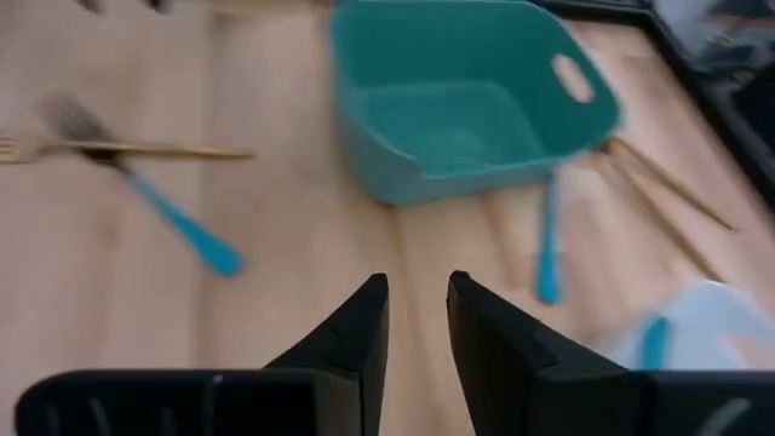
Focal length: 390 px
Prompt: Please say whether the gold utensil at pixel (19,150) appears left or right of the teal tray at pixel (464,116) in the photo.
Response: left

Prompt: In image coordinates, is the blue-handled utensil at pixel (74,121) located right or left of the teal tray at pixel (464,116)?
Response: left

